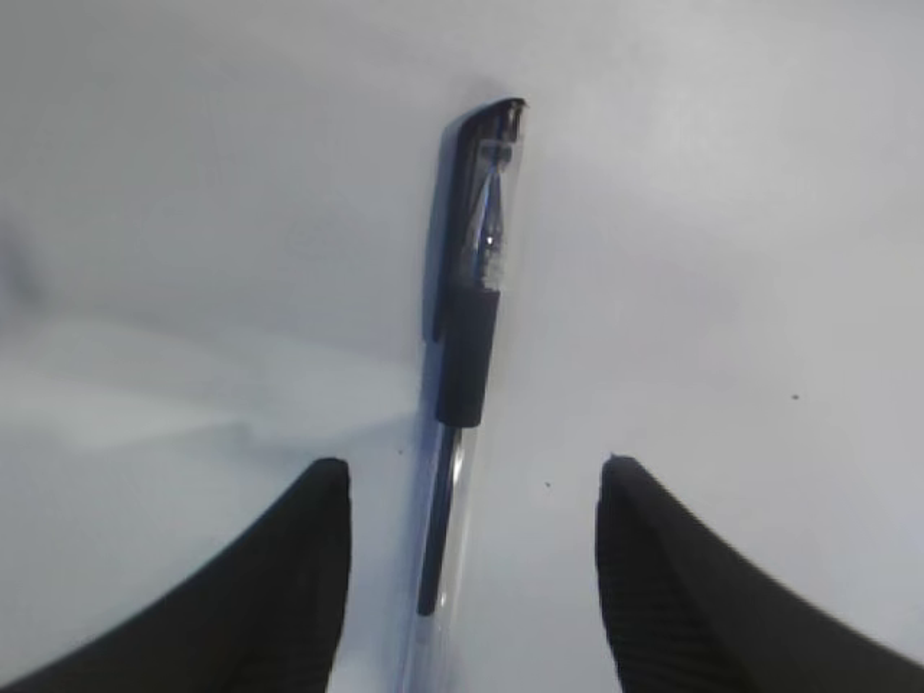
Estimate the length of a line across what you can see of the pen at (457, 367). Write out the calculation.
Real span ~ 11.5 cm
Edge pixels: (424, 616), (494, 104)
Span in the image = sqrt((494 - 424)**2 + (616 - 104)**2) = 517 px
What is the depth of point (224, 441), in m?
0.151
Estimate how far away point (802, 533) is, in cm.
18.6
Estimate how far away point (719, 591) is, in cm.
7.9
